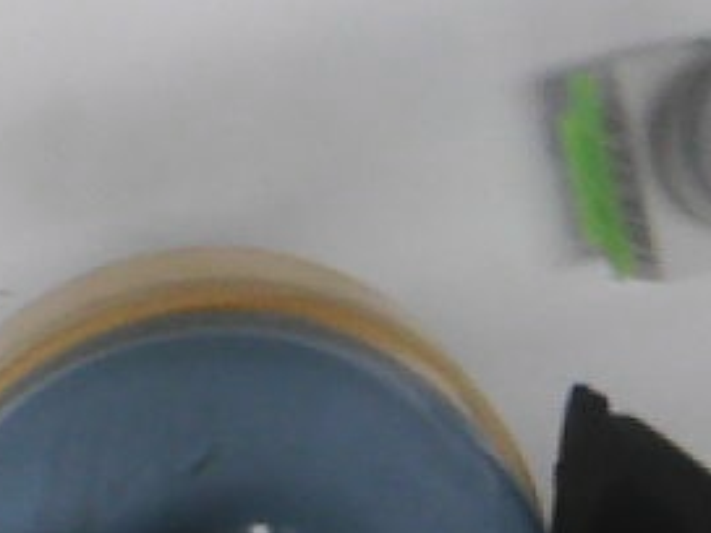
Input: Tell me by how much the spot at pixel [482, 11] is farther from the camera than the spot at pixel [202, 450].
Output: ~15.3 centimeters
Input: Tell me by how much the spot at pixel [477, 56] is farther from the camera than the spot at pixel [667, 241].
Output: ~4.3 centimeters
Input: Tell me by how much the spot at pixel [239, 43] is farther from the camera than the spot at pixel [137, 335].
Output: ~13.9 centimeters
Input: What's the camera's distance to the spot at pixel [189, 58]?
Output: ~23.4 centimeters
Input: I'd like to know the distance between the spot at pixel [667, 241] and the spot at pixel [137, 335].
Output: ~12.2 centimeters
